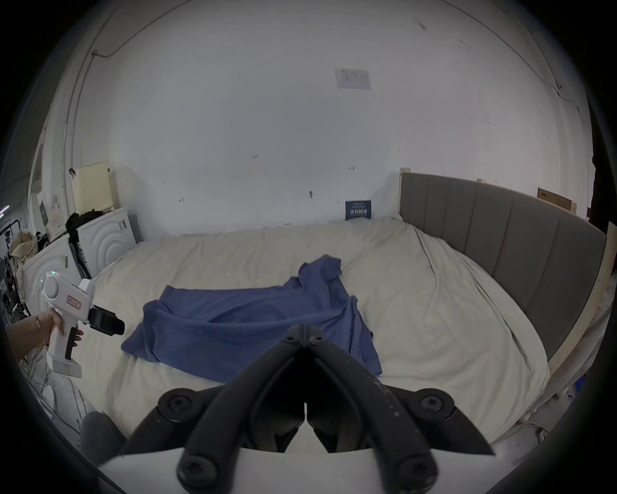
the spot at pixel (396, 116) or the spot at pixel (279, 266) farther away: spot at pixel (396, 116)
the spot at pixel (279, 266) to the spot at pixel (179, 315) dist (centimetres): 36.9
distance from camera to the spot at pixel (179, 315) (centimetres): 39.9
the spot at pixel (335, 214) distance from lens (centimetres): 118.6
